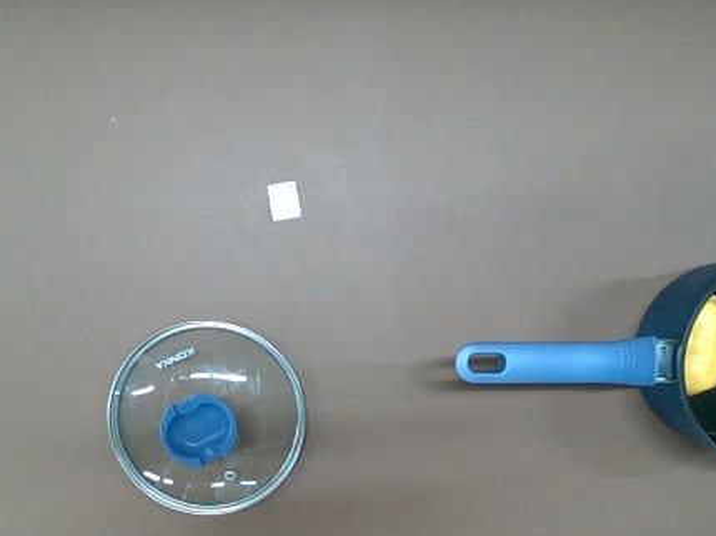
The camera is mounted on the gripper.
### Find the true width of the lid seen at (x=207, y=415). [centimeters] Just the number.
17.2

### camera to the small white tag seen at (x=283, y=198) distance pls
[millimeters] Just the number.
552

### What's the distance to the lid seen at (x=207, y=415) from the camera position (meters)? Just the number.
0.514

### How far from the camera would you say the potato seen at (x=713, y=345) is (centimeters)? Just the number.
51.7

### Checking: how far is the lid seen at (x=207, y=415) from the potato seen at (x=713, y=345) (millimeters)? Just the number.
411

